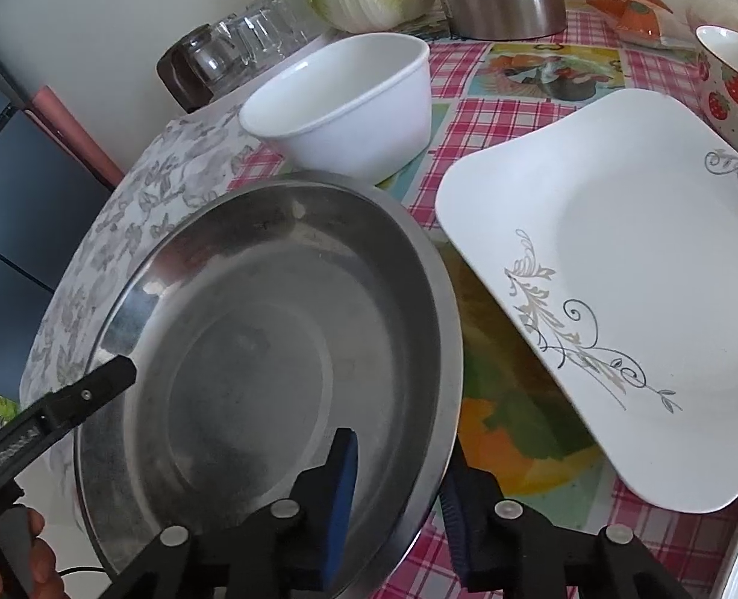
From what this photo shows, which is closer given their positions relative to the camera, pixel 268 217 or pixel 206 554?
pixel 206 554

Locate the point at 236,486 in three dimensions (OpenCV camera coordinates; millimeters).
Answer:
(-63, 85, 149)

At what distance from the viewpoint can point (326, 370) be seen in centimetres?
16.2

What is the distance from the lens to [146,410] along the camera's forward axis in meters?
0.192

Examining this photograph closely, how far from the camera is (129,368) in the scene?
180 mm

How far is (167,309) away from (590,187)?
256mm

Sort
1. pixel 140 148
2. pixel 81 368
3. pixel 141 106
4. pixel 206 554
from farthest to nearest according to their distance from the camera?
1. pixel 140 148
2. pixel 141 106
3. pixel 81 368
4. pixel 206 554

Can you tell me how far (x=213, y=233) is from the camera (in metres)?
0.217

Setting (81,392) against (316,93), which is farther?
(316,93)

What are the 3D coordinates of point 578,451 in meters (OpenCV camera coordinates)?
(0.074, 0.052, 0.108)

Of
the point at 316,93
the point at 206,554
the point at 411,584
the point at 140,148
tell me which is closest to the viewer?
the point at 206,554

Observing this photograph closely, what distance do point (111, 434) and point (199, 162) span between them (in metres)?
0.280

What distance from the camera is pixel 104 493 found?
150 mm

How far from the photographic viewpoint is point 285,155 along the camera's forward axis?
0.613 ft

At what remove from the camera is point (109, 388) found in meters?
0.161

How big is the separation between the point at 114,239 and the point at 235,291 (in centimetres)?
27.1

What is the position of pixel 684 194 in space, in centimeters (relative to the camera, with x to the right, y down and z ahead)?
(15.3, -5.8, 12.9)

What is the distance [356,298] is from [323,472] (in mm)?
95

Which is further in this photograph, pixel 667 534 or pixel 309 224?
pixel 309 224

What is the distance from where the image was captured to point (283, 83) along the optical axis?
21.9 centimetres

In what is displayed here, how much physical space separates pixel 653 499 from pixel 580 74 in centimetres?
27.6

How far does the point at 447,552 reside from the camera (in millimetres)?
105

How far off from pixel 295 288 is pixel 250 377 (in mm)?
52
